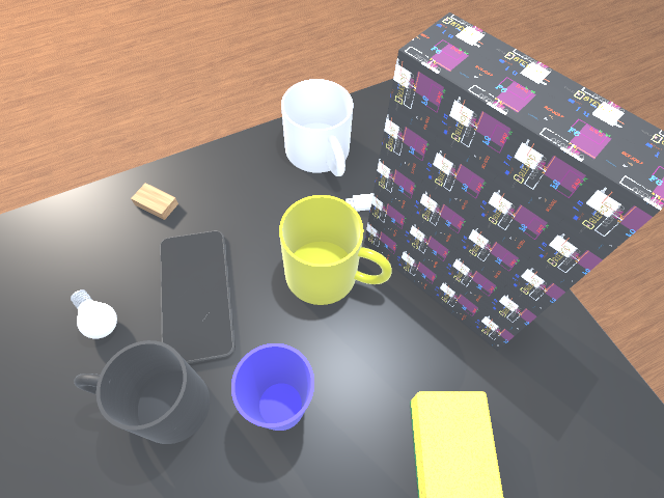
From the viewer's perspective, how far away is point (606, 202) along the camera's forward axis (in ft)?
0.923

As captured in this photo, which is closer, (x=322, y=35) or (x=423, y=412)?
(x=423, y=412)

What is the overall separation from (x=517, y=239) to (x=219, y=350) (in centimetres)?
30.8

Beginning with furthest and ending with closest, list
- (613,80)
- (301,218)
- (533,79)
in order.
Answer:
(613,80) → (301,218) → (533,79)

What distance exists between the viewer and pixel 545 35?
174.1 cm

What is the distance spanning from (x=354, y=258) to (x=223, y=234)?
0.179 metres

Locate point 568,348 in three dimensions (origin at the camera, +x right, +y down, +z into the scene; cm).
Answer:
(25.5, 10.7, 50.0)

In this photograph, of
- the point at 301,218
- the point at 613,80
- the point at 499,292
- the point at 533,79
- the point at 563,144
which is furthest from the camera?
the point at 613,80

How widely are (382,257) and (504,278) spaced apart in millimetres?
116

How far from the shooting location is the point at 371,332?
0.502m

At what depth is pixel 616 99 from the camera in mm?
1586

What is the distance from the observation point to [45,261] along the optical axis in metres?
0.532

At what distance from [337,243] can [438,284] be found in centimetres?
12.7

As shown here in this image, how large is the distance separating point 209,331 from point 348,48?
1451 millimetres

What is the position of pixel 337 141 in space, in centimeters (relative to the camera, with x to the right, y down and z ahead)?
(0.7, -12.6, 54.3)

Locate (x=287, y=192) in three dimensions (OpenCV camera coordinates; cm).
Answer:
(-5.6, -7.2, 58.9)

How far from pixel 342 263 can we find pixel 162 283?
21.4cm

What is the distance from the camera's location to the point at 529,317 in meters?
0.415

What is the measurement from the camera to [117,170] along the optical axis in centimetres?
137.9

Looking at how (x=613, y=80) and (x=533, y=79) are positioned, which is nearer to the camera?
(x=533, y=79)

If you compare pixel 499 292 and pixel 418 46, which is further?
pixel 499 292

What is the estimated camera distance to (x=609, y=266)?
1.268 m

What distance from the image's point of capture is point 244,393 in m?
0.405
